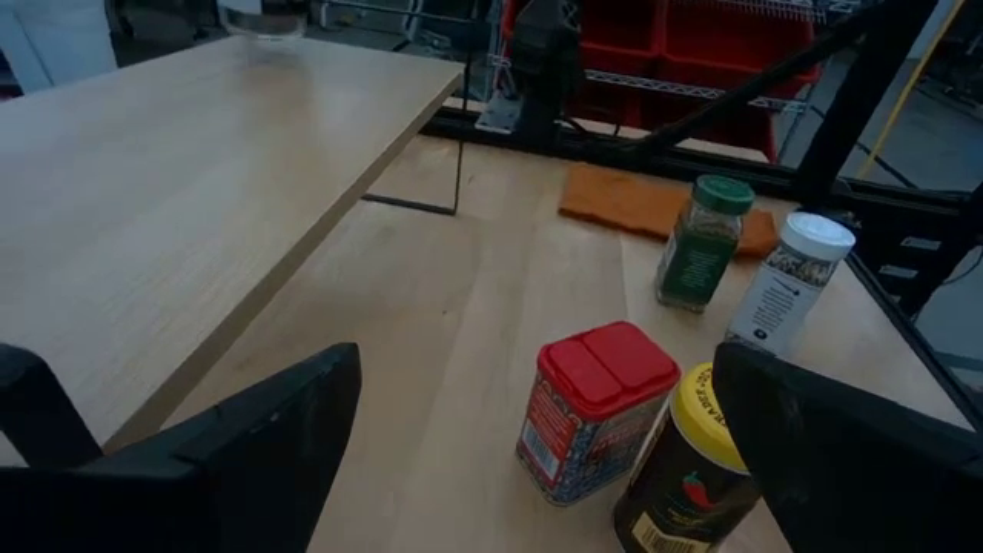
The lateral offset of the yellow-lidded jar @ x=691, y=496 from the gripper fingertips is 7.1 cm to the right.
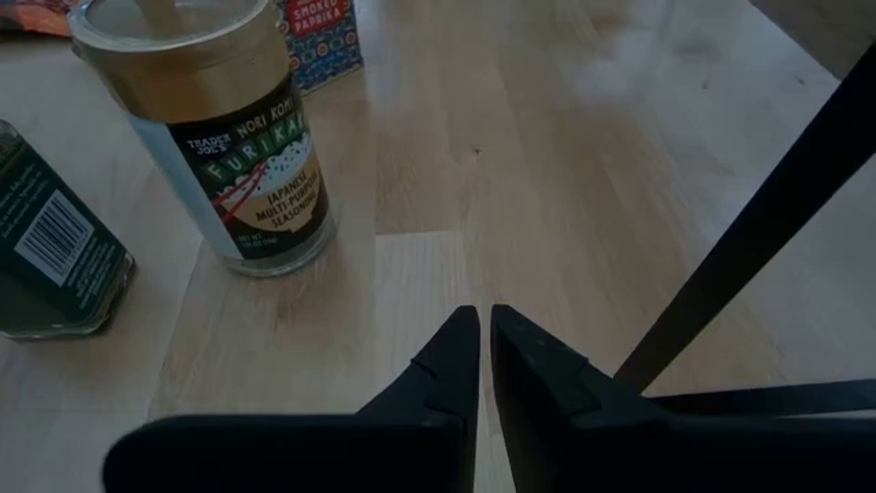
The lateral offset of the tan-lidded jar @ x=186, y=56 from the gripper fingertips is 8.5 cm to the left.
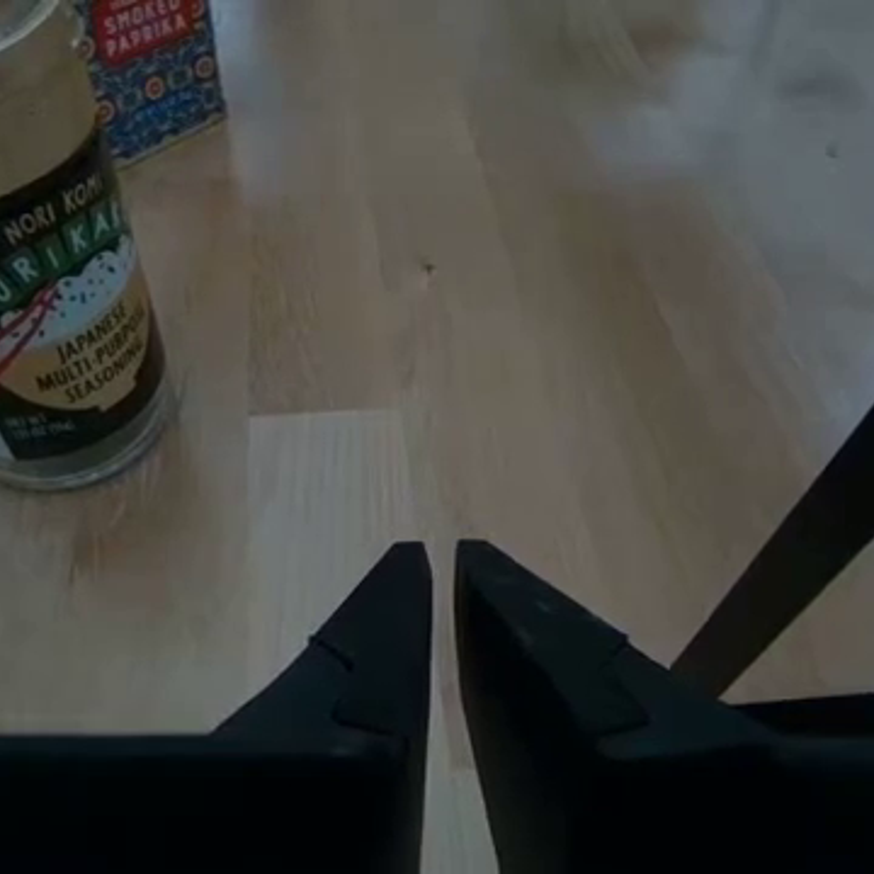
The lateral offset of the box @ x=151, y=57 from the gripper fingertips is 8.9 cm to the left.
